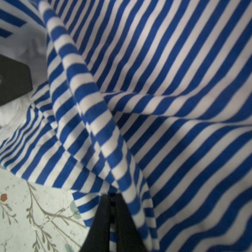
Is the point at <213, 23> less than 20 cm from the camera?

yes

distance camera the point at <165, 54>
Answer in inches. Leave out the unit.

3.5

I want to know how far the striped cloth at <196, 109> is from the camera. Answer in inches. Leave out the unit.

3.1

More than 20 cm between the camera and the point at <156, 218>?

no

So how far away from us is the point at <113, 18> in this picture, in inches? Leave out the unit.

3.9

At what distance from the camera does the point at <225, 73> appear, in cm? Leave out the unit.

8.1

